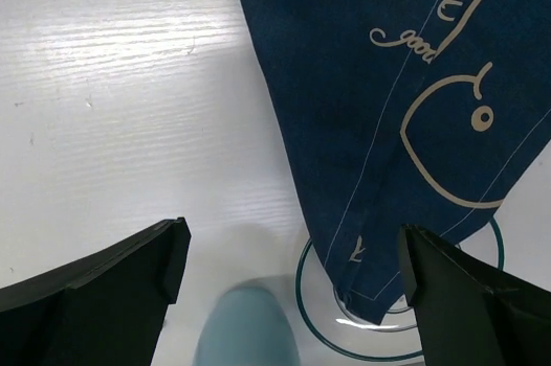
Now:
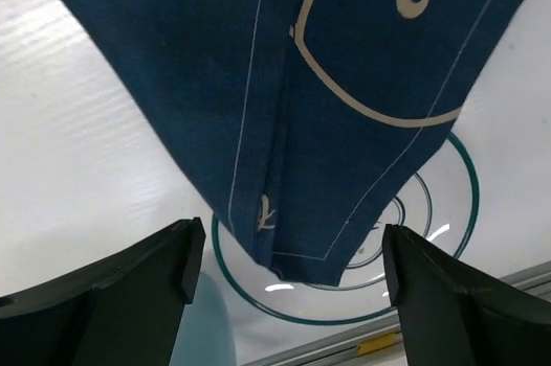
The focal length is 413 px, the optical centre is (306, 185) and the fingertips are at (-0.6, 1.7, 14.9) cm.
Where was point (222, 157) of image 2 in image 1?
[338, 201]
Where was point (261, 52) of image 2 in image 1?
[381, 134]
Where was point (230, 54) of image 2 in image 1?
[362, 131]
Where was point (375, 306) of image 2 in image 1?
[400, 351]
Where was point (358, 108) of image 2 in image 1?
[434, 185]
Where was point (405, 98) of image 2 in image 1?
[467, 185]
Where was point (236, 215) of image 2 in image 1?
[336, 247]
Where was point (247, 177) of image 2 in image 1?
[353, 219]
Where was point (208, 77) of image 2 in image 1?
[344, 143]
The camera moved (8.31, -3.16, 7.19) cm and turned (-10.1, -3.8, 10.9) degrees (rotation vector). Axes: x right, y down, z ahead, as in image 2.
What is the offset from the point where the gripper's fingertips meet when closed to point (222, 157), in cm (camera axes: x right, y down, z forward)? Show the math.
In image 1: (338, 201)
Lens distortion: small
Corrected for the turn = (338, 201) rotated by (10.1, 3.8, -10.9) degrees = (362, 119)
Parallax in x = 362 − 222 = 140 px
Pixels from centre = 362 − 306 = 56 px
Depth = (focal length × move right − pixels from centre × move ahead) / parallax = (413 × 8.31 − 56 × 7.19) / 140 = (3432.03 − 402.64) / 140 = 3029.39 / 140 = 21.6 cm
Right of the camera = (x − centre x) × depth / focal length = (222 − 306) × 21.6 / 413 = -4.4 cm
Down from the camera = (y − centre y) × depth / focal length = (157 − 185) × 21.6 / 413 = -1.5 cm
From the fingertips = (right, down, depth) − fingertips = (-4.4, -1.5, 21.6) − (-0.6, 1.7, 14.9) = (-3.8, -3.2, 6.7) cm
Would closing now pinch that exact spot? no
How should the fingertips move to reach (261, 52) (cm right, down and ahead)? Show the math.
In image 1: (381, 134)
Lens distortion: small
Corrected for the turn = (381, 134) rotated by (10.1, 3.8, -10.9) degrees = (395, 40)
Parallax in x = 395 − 261 = 134 px
Pixels from centre = 395 − 306 = 89 px
Depth = (focal length × move right − pixels from centre × move ahead) / parallax = (413 × 8.31 − 89 × 7.19) / 134 = (3432.03 − 639.91) / 134 = 2792.12 / 134 = 20.8 cm
Right of the camera = (x − centre x) × depth / focal length = (261 − 306) × 20.8 / 413 = -2.3 cm
Down from the camera = (y − centre y) × depth / focal length = (52 − 185) × 20.8 / 413 = -6.7 cm
From the fingertips = (right, down, depth) − fingertips = (-2.3, -6.7, 20.8) − (-0.6, 1.7, 14.9) = (-1.7, -8.4, 5.9) cm
Would closing now pinch that exact spot? no
